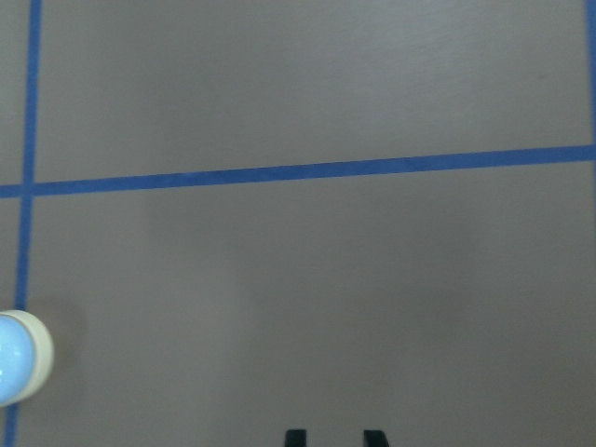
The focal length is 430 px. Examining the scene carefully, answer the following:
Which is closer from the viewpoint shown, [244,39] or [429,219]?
[429,219]

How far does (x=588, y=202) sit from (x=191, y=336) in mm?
298

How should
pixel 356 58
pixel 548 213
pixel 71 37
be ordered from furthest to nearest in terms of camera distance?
pixel 71 37, pixel 356 58, pixel 548 213

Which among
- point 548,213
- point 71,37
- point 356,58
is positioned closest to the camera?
point 548,213

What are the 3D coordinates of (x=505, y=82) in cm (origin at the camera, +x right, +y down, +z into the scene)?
(14.8, -10.0, 30.7)

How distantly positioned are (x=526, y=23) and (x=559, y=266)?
17.7cm

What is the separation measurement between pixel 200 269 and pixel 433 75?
22.5cm

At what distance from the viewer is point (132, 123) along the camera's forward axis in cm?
33.6

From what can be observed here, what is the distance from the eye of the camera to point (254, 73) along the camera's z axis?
1.091 ft

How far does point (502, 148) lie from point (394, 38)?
11.4cm

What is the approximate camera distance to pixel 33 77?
35.2 centimetres

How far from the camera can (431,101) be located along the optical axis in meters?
0.313

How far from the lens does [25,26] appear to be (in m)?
0.358

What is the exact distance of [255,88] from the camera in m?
0.332

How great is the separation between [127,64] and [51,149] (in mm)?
92

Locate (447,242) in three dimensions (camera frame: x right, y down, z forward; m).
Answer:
(0.106, 0.015, 0.304)

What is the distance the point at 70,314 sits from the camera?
1.103ft

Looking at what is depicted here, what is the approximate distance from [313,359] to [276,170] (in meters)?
0.143

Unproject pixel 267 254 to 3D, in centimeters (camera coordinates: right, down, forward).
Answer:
(-2.3, 2.5, 32.2)

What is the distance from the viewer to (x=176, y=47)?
0.337 meters

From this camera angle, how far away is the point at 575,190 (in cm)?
29.5

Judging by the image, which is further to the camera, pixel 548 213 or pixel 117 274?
pixel 117 274

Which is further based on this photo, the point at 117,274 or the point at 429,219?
the point at 117,274
